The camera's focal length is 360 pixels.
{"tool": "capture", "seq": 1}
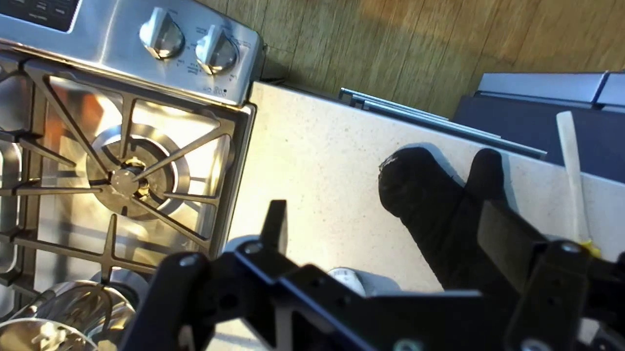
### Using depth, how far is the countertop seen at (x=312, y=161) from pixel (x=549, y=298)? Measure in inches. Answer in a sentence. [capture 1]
The segment joining the countertop seen at (x=312, y=161) and pixel (x=549, y=298) has a length of 18.0 in.

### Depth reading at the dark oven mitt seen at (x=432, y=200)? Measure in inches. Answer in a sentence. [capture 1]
The dark oven mitt seen at (x=432, y=200) lies at roughly 20.4 in from the camera.

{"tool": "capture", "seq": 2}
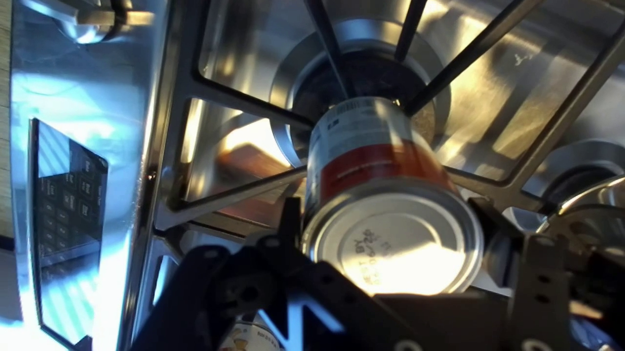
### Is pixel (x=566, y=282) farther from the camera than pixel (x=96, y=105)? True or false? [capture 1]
False

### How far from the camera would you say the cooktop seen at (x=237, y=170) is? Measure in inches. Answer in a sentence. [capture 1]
The estimated depth of the cooktop seen at (x=237, y=170) from the camera is 20.3 in.

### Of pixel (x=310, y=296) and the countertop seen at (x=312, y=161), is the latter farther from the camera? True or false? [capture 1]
True

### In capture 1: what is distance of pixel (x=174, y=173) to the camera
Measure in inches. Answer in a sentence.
The depth at pixel (x=174, y=173) is 21.5 in.

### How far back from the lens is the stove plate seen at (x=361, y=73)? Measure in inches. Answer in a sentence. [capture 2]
The depth at the stove plate seen at (x=361, y=73) is 10.3 in.

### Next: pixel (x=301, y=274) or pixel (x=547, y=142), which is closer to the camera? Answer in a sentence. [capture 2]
Weighing pixel (x=301, y=274) against pixel (x=547, y=142) for camera distance, the nearer is pixel (x=301, y=274).

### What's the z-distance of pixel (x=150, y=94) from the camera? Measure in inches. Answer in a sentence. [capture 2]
Seen from the camera, pixel (x=150, y=94) lies at a depth of 10.0 in.

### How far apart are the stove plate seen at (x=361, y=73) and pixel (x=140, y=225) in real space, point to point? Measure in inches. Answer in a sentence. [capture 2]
The distance of the stove plate seen at (x=361, y=73) from pixel (x=140, y=225) is about 8.8 in.

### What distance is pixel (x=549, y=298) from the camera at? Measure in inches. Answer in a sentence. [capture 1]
Looking through the camera, pixel (x=549, y=298) is about 3.4 in away.

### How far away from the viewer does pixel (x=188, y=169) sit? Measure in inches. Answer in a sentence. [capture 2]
From the lens, pixel (x=188, y=169) is about 12.3 in away.

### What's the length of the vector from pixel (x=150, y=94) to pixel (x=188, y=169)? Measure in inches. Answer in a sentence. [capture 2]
Pixel (x=188, y=169) lies at a distance from pixel (x=150, y=94) of about 3.1 in.

